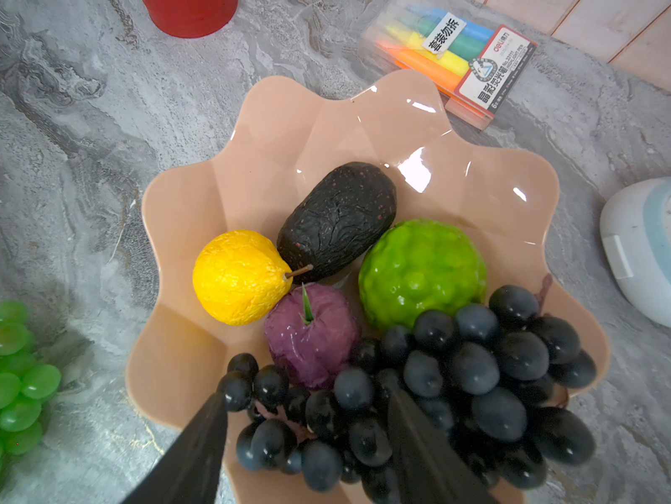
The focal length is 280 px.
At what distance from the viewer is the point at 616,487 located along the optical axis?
8.26 inches

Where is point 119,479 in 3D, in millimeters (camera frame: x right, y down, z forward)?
(-142, 140, 172)

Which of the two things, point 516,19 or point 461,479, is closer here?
point 461,479

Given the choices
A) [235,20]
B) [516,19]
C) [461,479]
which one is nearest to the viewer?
[461,479]

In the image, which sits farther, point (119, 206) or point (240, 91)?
point (240, 91)

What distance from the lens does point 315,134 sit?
0.663ft

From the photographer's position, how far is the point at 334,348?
0.488 ft

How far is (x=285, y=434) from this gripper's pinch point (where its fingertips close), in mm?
44

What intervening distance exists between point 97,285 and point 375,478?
221 millimetres

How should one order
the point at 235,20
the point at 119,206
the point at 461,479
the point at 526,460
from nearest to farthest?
the point at 461,479 → the point at 526,460 → the point at 119,206 → the point at 235,20

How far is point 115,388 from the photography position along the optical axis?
0.18 meters

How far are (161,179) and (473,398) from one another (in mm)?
186

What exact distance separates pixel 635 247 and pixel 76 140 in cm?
44.4

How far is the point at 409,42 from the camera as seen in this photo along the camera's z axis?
0.26m

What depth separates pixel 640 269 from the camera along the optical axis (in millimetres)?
220

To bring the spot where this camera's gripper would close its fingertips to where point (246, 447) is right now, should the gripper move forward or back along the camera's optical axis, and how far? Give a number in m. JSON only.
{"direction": "forward", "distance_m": 0.038}

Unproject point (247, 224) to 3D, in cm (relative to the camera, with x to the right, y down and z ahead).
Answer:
(-6.4, -1.8, 19.7)

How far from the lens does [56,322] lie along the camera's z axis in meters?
0.19

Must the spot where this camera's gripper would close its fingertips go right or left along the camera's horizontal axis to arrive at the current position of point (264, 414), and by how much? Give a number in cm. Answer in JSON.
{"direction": "left", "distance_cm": 2.5}

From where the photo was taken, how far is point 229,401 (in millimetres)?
134

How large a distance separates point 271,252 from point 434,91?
0.473 feet

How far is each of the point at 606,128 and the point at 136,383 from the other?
40.4cm

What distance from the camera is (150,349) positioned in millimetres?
137

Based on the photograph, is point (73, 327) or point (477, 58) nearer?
point (73, 327)

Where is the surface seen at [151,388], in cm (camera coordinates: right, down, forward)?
(-9.1, 6.3, 13.0)

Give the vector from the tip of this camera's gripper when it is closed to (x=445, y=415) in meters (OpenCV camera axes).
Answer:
(0.057, 0.015, 0.031)
